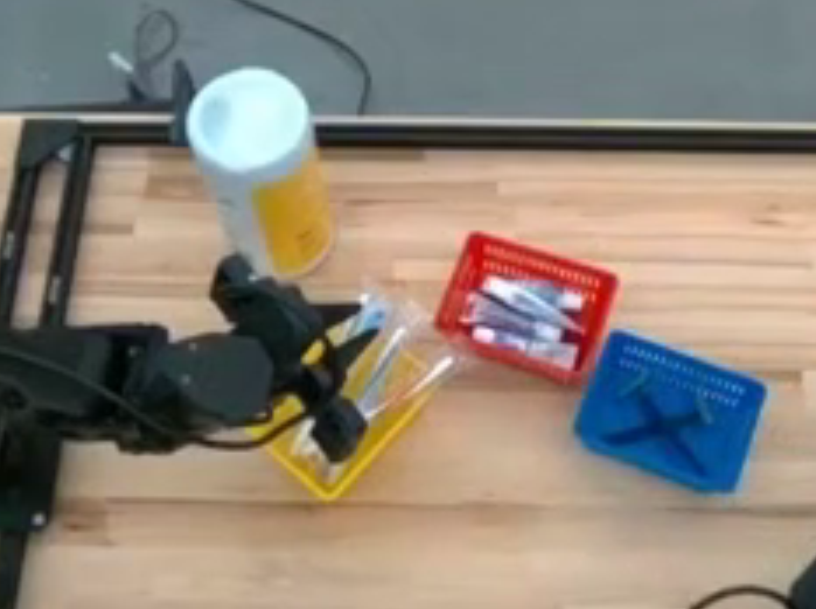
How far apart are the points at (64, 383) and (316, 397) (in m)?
0.19
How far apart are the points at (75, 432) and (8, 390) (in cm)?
5.2
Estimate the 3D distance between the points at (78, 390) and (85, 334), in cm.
4.0
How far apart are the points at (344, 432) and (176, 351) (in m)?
0.15
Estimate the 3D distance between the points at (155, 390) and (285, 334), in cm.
9.9
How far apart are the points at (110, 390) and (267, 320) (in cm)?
11.9
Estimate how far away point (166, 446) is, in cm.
80.0
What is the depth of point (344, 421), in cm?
83.1
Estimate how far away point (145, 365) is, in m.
0.77
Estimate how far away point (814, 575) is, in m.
0.81
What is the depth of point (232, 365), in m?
0.74
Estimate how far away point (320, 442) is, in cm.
85.5
